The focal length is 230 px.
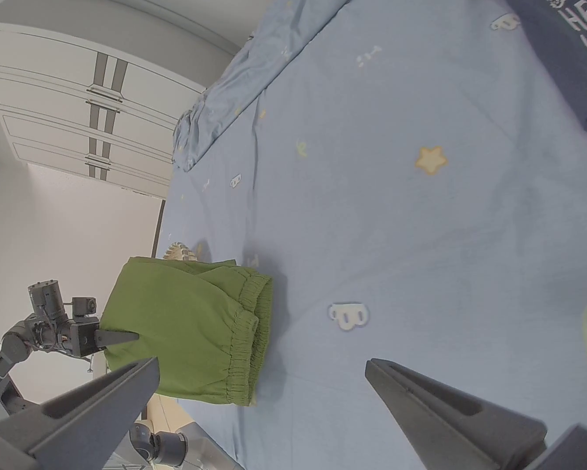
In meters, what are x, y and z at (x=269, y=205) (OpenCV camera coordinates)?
(-0.044, -0.057, 0.431)

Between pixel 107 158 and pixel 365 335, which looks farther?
pixel 107 158

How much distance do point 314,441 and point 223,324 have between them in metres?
0.203

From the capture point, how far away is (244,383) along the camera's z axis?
0.279m

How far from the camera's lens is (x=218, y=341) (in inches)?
11.50

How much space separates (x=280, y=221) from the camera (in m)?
0.396

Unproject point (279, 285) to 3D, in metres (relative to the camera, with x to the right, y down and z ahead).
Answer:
(-0.021, 0.080, 0.356)

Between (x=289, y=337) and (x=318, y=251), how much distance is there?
130 millimetres

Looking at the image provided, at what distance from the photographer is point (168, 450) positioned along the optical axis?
32.2 centimetres

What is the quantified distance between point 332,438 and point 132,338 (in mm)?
311

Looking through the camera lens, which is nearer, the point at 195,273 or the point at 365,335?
the point at 365,335

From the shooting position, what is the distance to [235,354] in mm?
290

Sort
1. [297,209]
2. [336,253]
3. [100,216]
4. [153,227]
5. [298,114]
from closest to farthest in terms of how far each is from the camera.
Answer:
[336,253] < [297,209] < [298,114] < [100,216] < [153,227]

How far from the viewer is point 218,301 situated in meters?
0.309

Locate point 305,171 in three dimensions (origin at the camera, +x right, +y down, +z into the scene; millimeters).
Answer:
(21, -107, 383)

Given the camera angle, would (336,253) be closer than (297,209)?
Yes

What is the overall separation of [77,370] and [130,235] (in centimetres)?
221.5

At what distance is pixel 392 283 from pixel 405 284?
1.4cm

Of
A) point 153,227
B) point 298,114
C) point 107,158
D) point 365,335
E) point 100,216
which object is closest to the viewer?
point 365,335

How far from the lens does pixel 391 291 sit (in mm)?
232

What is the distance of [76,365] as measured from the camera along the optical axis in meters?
1.960

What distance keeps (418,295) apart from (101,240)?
12.471 ft

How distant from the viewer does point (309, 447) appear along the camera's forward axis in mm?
226
